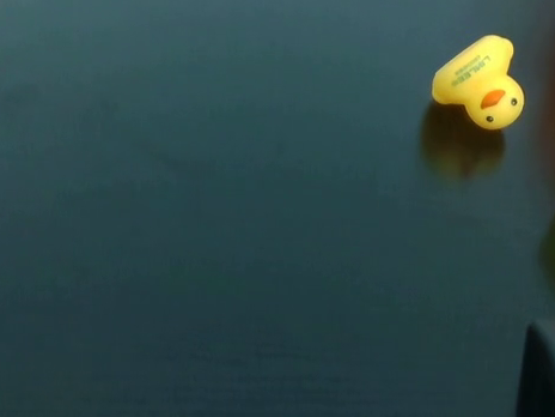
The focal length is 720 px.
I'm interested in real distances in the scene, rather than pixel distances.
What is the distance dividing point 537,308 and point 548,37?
0.263 meters

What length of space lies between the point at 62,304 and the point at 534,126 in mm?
276

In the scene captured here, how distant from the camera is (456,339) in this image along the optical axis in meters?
0.284

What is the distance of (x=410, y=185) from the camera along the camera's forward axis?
354mm

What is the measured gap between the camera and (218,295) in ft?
0.940

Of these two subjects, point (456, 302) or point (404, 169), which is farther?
point (404, 169)

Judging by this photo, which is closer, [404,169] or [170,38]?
[404,169]

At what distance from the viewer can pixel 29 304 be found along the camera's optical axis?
0.272m

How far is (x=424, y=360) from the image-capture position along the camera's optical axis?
0.275 metres

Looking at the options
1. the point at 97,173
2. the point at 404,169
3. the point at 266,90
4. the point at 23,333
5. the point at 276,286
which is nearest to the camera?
the point at 23,333

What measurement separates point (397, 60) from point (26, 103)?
218mm

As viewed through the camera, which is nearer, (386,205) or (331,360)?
(331,360)

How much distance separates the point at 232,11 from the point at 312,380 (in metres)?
0.281

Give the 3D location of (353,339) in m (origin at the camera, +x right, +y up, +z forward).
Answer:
(0.029, -0.050, 0.278)

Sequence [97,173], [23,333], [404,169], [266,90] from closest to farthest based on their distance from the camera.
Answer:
[23,333] → [97,173] → [404,169] → [266,90]

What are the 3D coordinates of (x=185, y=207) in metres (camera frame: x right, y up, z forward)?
(-0.041, 0.000, 0.322)

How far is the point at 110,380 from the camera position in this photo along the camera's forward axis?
252 mm

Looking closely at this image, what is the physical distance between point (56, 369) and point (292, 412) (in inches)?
3.23

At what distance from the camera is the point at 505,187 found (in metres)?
0.362

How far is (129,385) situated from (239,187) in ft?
0.374

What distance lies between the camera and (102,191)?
32.3 centimetres

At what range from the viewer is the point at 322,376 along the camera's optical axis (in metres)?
0.264

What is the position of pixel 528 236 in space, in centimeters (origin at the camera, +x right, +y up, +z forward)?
(11.7, -1.3, 33.6)
